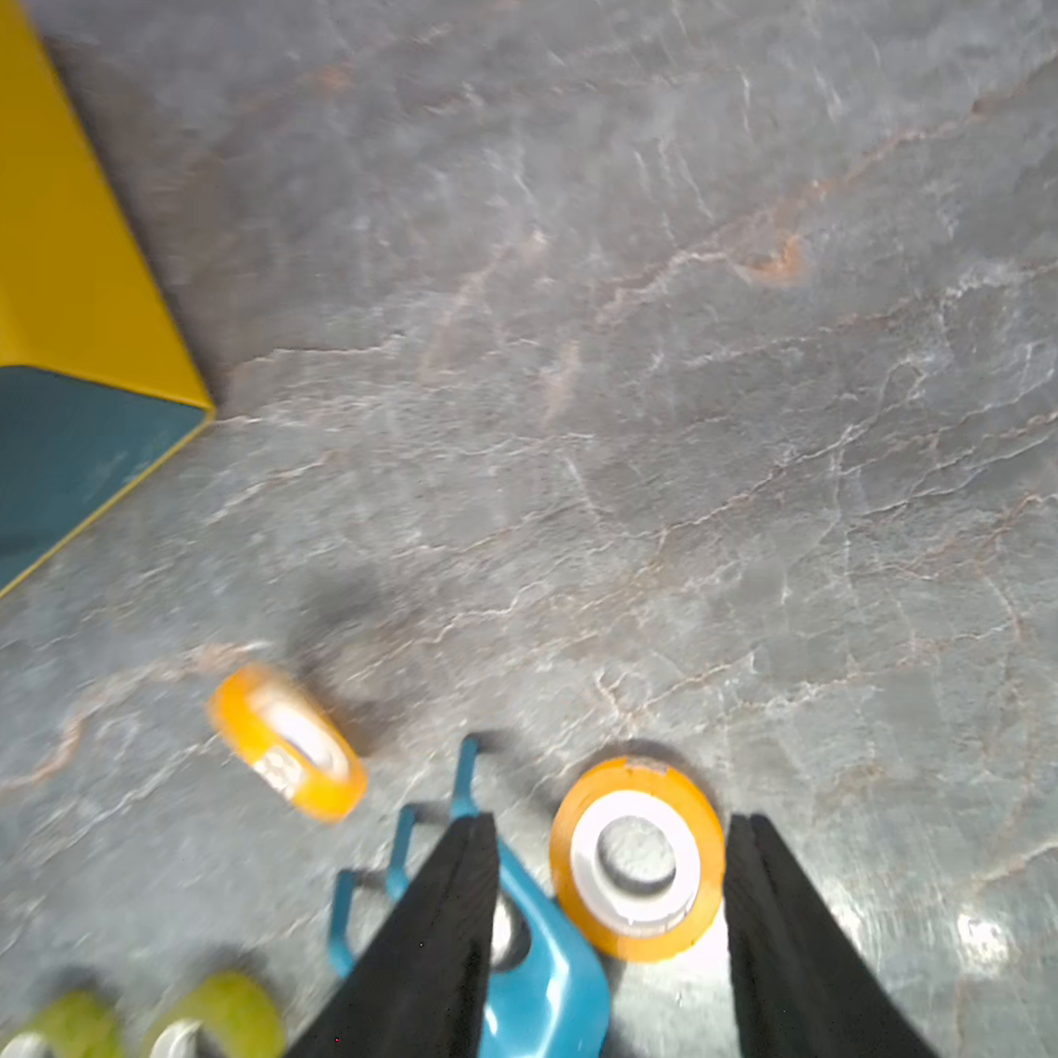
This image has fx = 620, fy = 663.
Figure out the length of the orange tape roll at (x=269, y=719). 0.054 meters
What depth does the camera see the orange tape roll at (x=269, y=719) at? 0.188 meters
